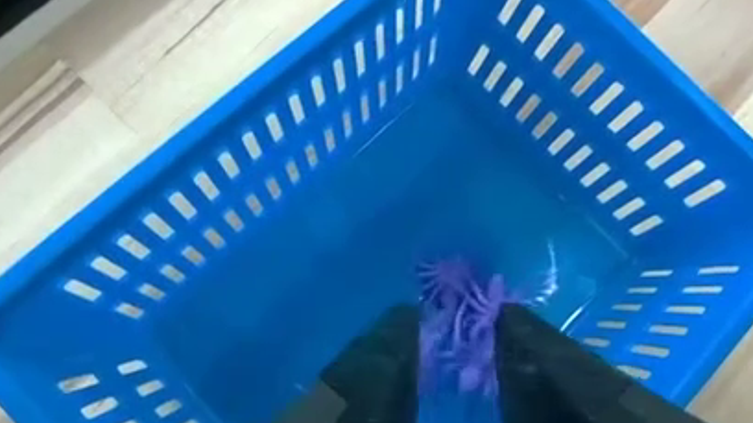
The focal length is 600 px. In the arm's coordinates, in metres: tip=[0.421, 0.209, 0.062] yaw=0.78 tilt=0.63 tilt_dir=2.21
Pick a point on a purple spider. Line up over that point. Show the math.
Purple spider: pixel (458, 314)
Spot straight below the gripper: (420, 358)
Offset right in the picture: about 0.011 m
Offset up in the picture: about 0.012 m
Picture right, in the arm's axes = (cos(yaw), sin(yaw)) = (cos(0.78), sin(0.78)) = (0.711, 0.703)
Picture up, in the arm's axes = (-sin(yaw), cos(yaw)) = (-0.703, 0.711)
Move = offset right * picture right + offset up * picture up = 0.011 * (0.711, 0.703) + 0.012 * (-0.703, 0.711) = (-0.001, 0.016) m
Goal = tip + move = (0.421, 0.209) + (-0.001, 0.016) = (0.420, 0.225) m
Length of the move = sqrt((-0.001)^2 + 0.016^2) = 0.016 m
Lined up before the move (within 0.02 m)? 0.016 < 0.02, so yes
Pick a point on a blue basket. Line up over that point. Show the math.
Blue basket: pixel (183, 244)
Spot straight below the gripper: (420, 358)
Offset right in the picture: about -0.062 m
Offset up in the picture: about 0.025 m
Picture right, in the arm's axes = (cos(yaw), sin(yaw)) = (cos(0.78), sin(0.78)) = (0.711, 0.703)
Picture up, in the arm's axes = (-sin(yaw), cos(yaw)) = (-0.703, 0.711)
Move = offset right * picture right + offset up * picture up = -0.062 * (0.711, 0.703) + 0.025 * (-0.703, 0.711) = (-0.062, -0.026) m
Goal = tip + move = (0.421, 0.209) + (-0.062, -0.026) = (0.359, 0.183) m
Length of the move = sqrt((-0.062)^2 + (-0.026)^2) = 0.067 m
Lined up before the move (within 0.02 m)? 0.067 >= 0.02, so no
